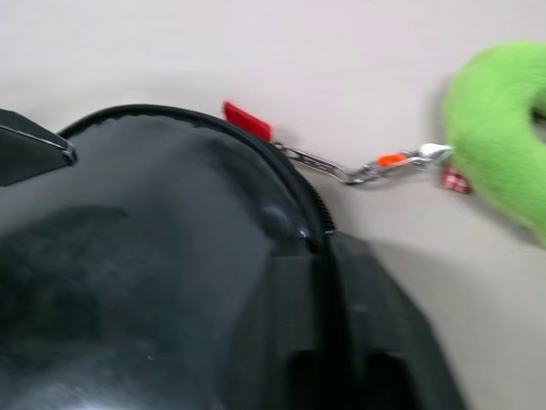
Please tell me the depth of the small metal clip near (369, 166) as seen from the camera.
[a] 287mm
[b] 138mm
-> [b]
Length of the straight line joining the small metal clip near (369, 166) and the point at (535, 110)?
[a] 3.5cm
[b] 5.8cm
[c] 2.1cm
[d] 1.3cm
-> [b]
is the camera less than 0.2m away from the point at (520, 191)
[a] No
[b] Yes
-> [b]
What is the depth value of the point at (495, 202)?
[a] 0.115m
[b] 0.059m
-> [a]
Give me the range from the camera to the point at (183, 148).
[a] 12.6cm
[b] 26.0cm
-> [a]
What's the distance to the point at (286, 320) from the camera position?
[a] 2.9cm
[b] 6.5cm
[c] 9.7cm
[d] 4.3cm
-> [b]
